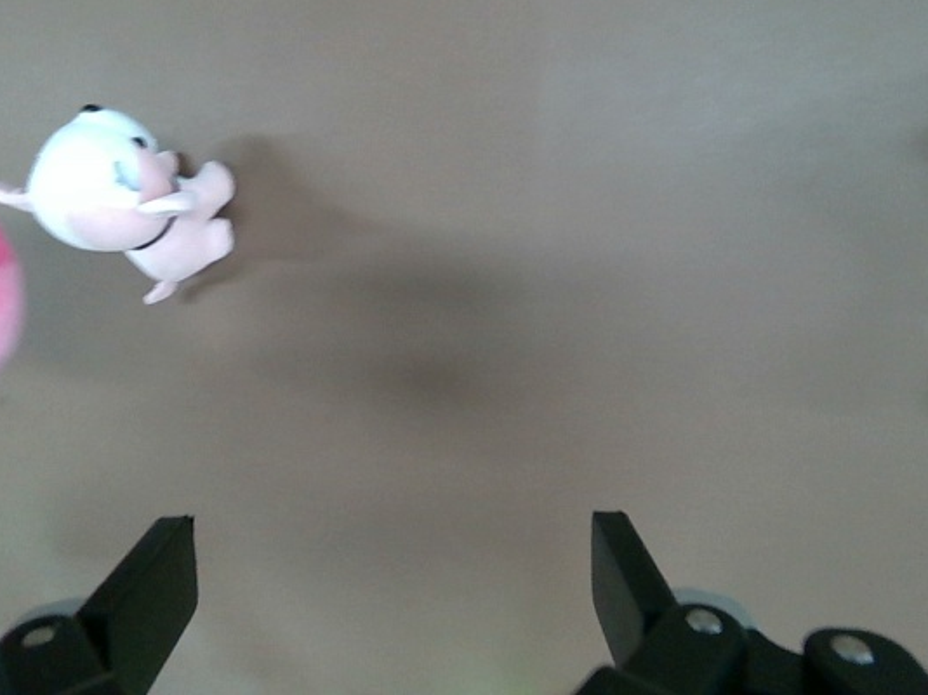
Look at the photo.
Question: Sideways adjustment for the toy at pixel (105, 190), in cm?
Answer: 23.4 cm to the left.

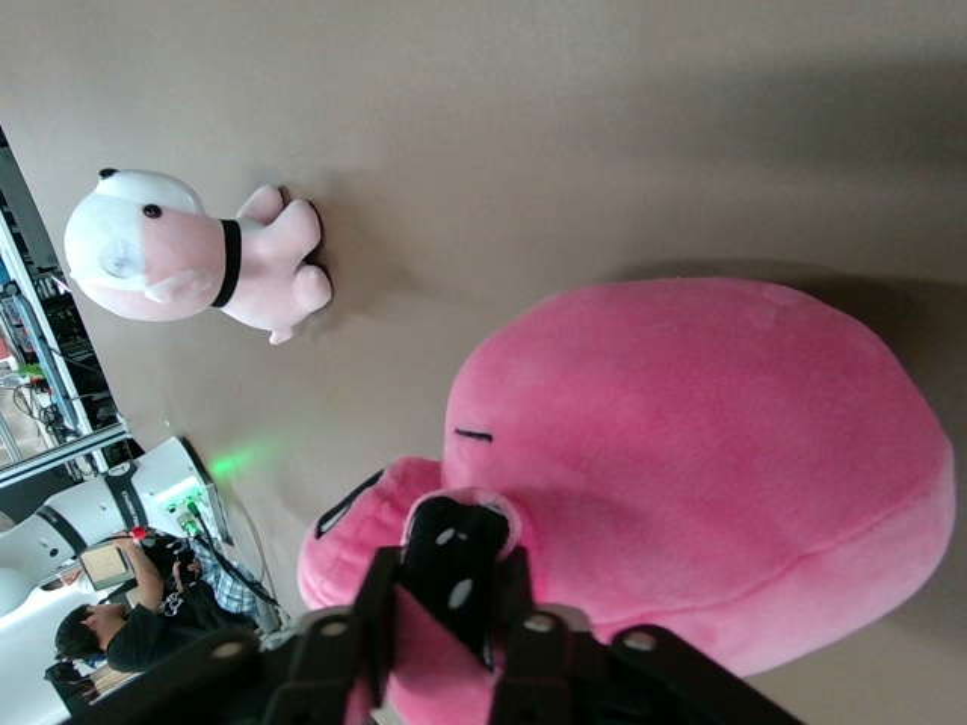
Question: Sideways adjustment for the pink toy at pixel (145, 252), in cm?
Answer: 22.3 cm to the left.

